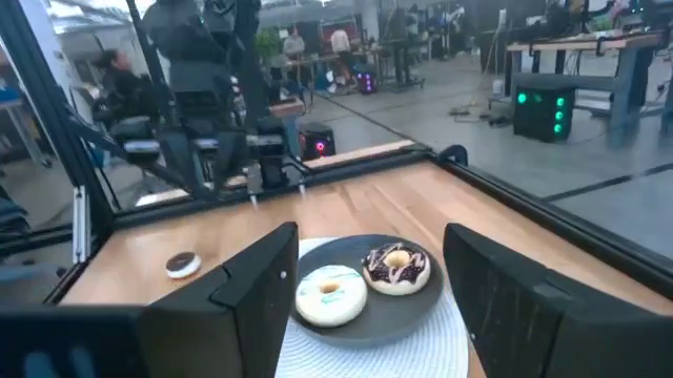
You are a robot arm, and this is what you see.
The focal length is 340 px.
Q: You're looking through the wrist camera. How would you move to aim straight at the white-iced donut located at (330, 298)?
A: 1.6 centimetres left, 18.4 centimetres down.
Q: remaining end effector advance to the white-iced donut located at (330, 298)?
A: 20.5 centimetres.
